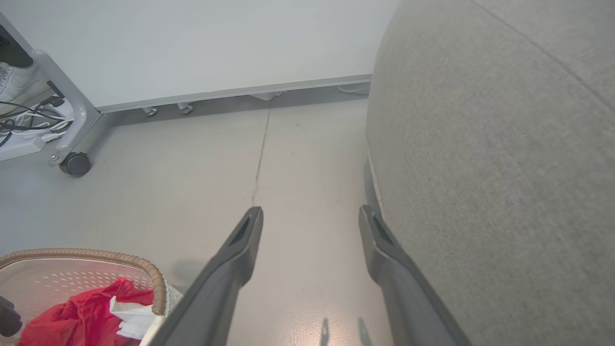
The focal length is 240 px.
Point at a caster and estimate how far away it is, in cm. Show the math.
Pixel: (75, 164)
Edge pixels: (67, 174), (86, 154)
Span in the image = sqrt((86 - 67)**2 + (174 - 154)**2) = 28 px
True span ~ 6.0 cm
Distance = focal length * true span / span in the image = 240 * 6.0 / 28 = 51.4 cm
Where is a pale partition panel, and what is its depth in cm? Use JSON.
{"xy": [191, 47], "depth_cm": 49.8}
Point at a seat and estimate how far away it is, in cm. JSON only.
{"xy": [504, 168], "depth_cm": 10.0}
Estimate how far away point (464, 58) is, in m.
0.130
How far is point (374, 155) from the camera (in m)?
0.297
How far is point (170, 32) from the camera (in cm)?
47.2
